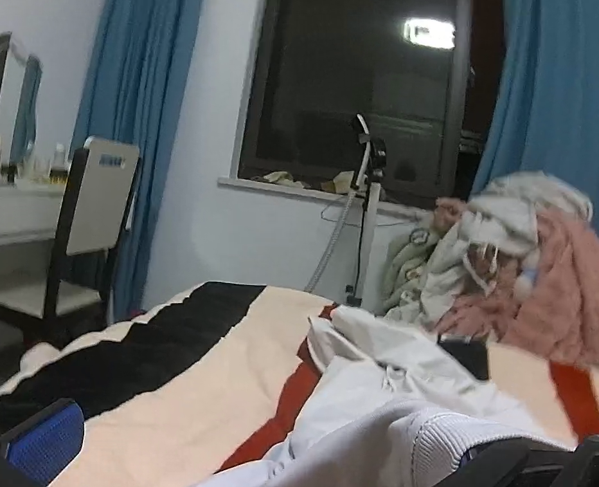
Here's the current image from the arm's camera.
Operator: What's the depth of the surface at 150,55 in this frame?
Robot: It's 195.3 centimeters away.
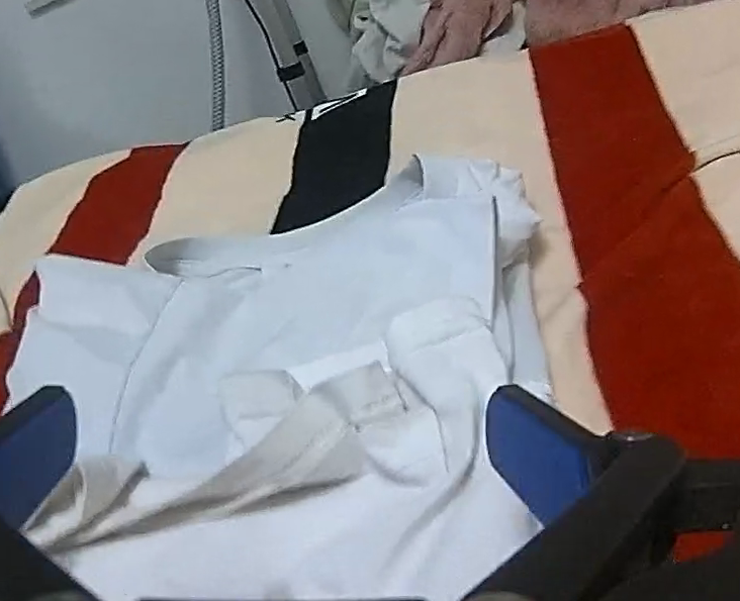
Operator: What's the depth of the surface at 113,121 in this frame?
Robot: It's 184.1 centimeters away.
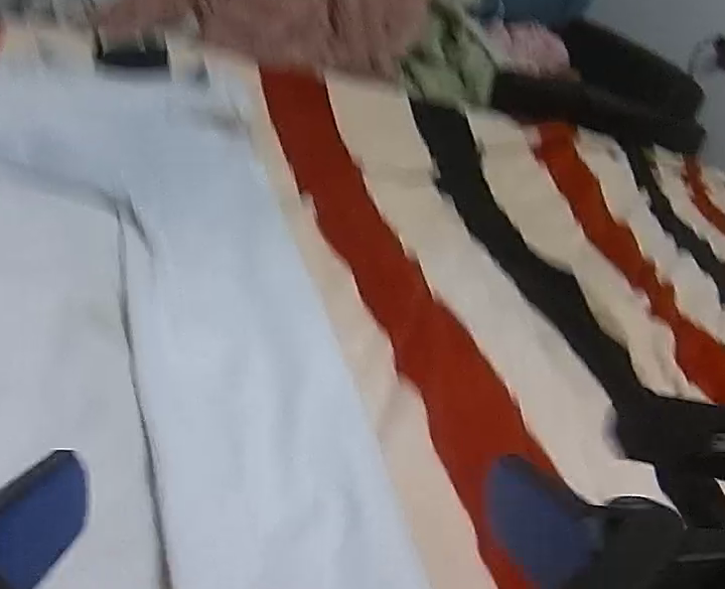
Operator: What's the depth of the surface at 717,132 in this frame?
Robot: It's 184.0 centimeters away.
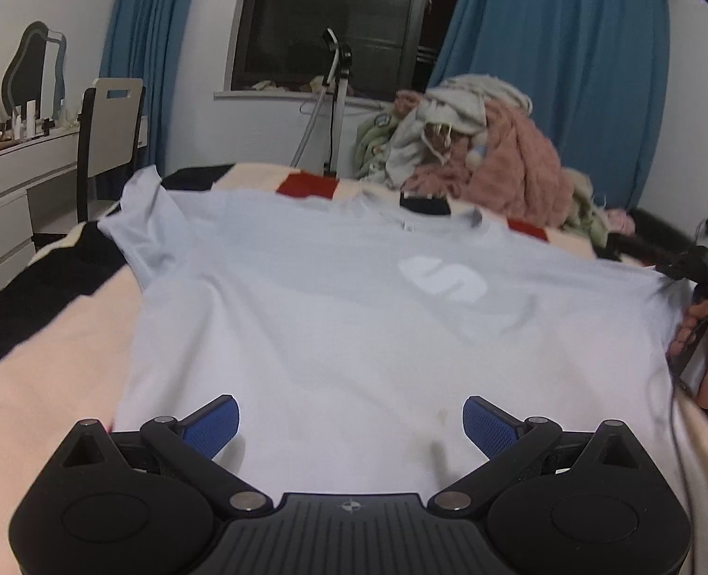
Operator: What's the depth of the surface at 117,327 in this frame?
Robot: It's 21.9 centimeters away.
